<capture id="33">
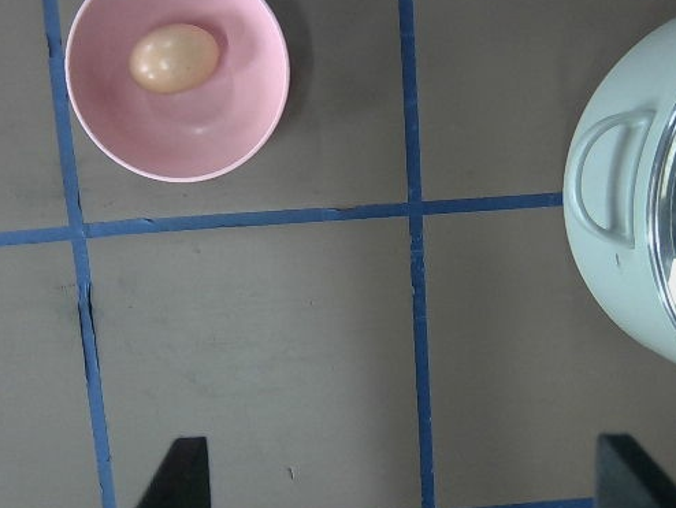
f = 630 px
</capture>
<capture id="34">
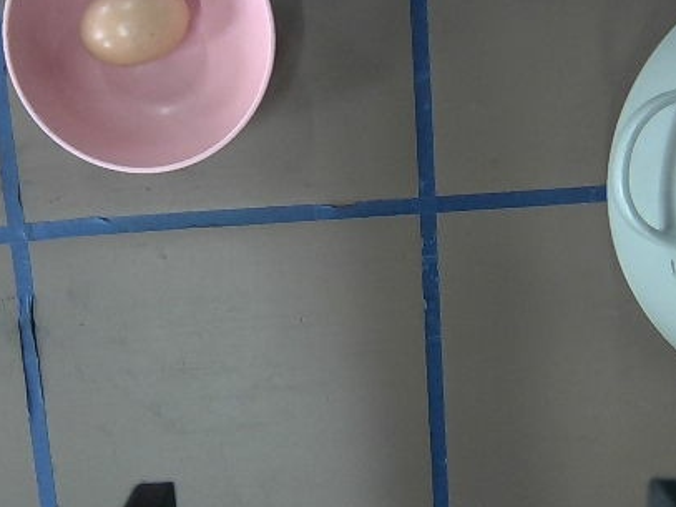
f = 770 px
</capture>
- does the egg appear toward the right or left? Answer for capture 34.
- Left
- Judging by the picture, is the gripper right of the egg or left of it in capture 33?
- Right
